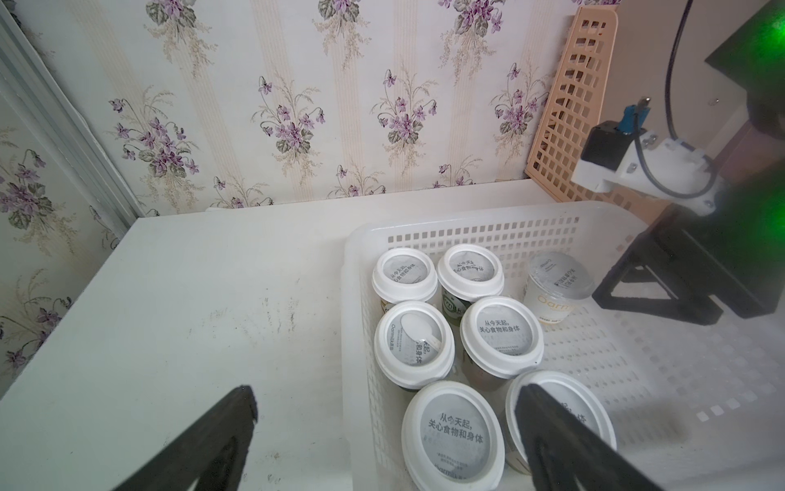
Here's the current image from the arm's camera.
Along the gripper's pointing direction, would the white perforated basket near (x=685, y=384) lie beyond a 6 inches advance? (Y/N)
N.
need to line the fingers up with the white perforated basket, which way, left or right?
Right.
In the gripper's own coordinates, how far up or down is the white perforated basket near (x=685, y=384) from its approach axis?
Down 6.0 inches.
